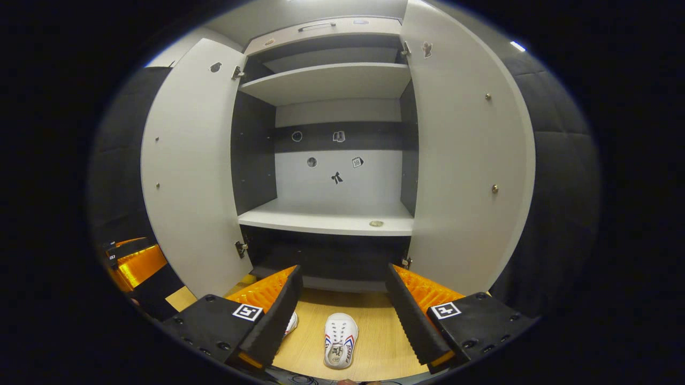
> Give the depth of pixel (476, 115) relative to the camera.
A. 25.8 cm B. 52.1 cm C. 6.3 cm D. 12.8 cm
D.
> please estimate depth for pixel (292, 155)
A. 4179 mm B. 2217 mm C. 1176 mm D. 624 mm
D.
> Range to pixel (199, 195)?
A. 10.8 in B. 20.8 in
A.
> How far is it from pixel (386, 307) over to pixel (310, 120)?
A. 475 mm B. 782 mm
B.
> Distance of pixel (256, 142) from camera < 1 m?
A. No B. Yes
B.
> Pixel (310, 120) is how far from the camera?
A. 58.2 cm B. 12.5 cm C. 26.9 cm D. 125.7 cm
A.
